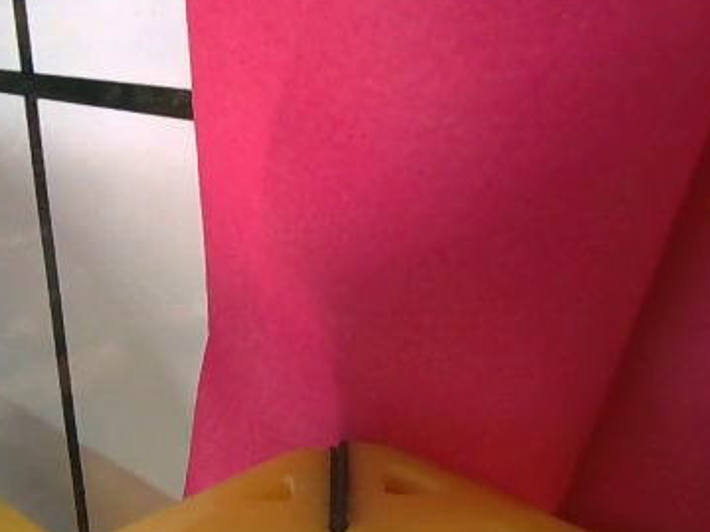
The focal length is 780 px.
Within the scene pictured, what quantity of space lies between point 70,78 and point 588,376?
8.5 centimetres

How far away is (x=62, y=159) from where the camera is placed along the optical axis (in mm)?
121

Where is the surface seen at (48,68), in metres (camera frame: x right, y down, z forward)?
(-0.047, -0.030, 0.116)

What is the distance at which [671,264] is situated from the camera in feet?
0.21

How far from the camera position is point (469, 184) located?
0.07 meters

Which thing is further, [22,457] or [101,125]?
[22,457]

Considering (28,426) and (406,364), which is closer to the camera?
(406,364)

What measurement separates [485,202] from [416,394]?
2.4 centimetres

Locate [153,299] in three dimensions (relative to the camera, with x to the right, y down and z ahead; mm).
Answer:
(-30, 5, 115)

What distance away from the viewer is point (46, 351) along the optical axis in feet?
0.47

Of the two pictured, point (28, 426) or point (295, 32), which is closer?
point (295, 32)

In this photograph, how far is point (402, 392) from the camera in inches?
3.38

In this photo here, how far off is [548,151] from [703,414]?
0.03 metres

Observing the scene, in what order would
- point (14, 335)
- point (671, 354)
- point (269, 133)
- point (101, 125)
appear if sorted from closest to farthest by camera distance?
point (671, 354) → point (269, 133) → point (101, 125) → point (14, 335)

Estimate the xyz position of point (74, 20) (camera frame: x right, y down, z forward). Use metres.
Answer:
(-0.041, -0.035, 0.109)

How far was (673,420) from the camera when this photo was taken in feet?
0.23

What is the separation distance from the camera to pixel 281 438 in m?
0.10

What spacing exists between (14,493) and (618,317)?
5.74 inches

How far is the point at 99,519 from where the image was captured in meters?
0.15

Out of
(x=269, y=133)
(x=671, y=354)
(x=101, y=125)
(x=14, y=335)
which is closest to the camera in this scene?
(x=671, y=354)

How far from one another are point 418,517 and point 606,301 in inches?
1.03

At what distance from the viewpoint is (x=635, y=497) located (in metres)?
0.07

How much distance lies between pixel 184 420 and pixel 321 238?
4.7 centimetres
